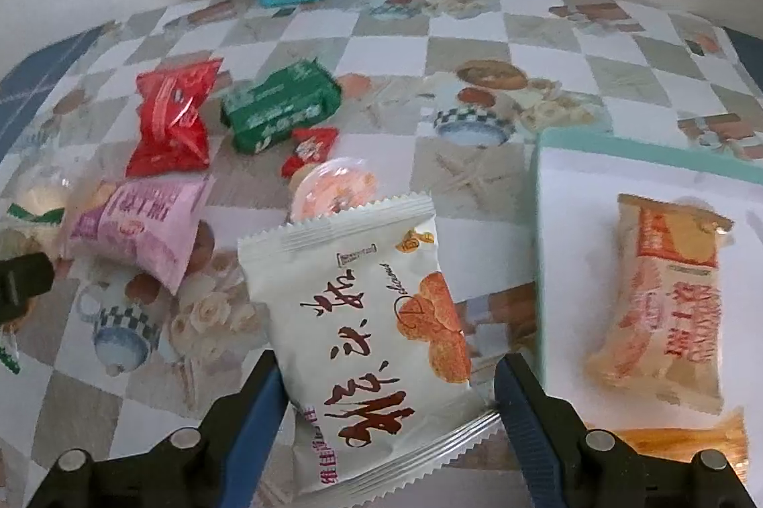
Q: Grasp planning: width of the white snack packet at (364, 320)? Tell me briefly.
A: 2.0 inches wide.
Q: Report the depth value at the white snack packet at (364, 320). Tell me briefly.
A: 4.4 inches.
